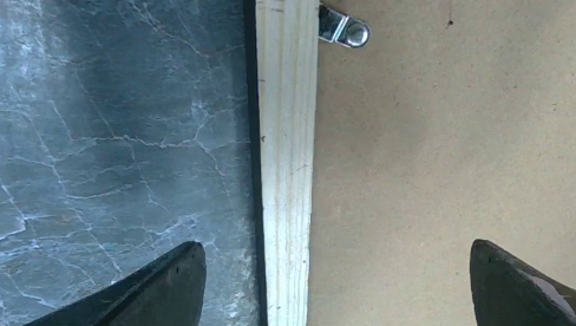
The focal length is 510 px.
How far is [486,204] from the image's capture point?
192 mm

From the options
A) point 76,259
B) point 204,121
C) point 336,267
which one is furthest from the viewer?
point 336,267

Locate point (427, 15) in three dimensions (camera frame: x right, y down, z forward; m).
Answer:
(0.040, -0.042, 0.143)

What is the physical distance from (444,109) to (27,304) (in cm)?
15.5

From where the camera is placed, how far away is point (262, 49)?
13.5 centimetres

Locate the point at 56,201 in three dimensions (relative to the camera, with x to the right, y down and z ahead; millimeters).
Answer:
(-69, 12, 159)

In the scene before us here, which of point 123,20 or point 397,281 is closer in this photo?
point 123,20

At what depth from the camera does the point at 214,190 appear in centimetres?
16.9

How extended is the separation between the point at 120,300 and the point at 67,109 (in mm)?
66

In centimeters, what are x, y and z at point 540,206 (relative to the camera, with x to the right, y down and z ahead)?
(10.4, 1.8, 20.0)

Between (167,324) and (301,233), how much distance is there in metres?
0.07

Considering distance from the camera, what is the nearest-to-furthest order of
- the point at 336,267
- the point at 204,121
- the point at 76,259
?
1. the point at 204,121
2. the point at 76,259
3. the point at 336,267

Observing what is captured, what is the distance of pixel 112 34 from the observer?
134mm

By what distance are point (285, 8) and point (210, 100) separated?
0.04 metres

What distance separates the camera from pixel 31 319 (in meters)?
0.18

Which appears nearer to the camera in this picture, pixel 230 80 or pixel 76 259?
pixel 230 80

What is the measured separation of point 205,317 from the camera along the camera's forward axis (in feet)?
0.67

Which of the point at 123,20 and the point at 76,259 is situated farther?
the point at 76,259

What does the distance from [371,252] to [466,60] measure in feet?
0.26

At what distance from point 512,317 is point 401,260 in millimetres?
96

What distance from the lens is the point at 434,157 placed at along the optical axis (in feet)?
0.57

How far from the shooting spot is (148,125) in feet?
0.50

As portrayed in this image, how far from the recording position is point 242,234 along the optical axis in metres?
0.18
